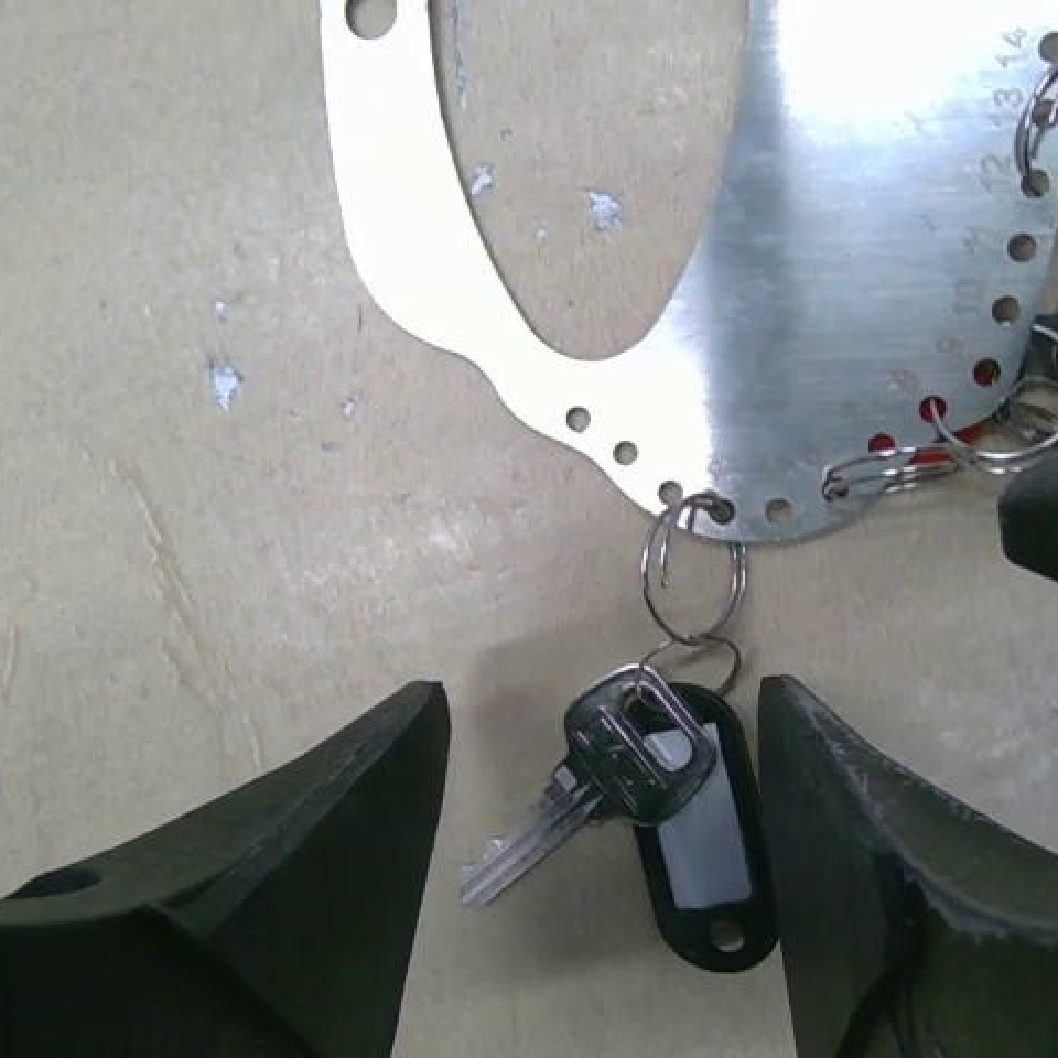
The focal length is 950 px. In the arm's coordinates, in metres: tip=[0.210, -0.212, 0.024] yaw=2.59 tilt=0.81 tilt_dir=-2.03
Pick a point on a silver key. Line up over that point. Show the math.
Silver key: at (616, 781)
Spot straight below the gripper: (611, 687)
Error right in the image ≈ 0.001 m
Error up in the image ≈ -0.015 m
Image right, in the arm's axes = (cos(yaw), sin(yaw)) = (cos(2.59), sin(2.59)) = (-0.852, 0.524)
Image up, in the arm's axes = (-sin(yaw), cos(yaw)) = (-0.524, -0.852)
Move = error right × image right + error up × image up = 0.001 × (-0.852, 0.524) + (-0.015) × (-0.524, -0.852) = (0.007, 0.013) m
Goal = tip + move = (0.210, -0.212) + (0.007, 0.013) = (0.217, -0.199) m
Length of the move = √(0.007² + 0.013²) = 0.015 m
Lined up before moving (within 0.02 m)? 0.015 < 0.02, so yes
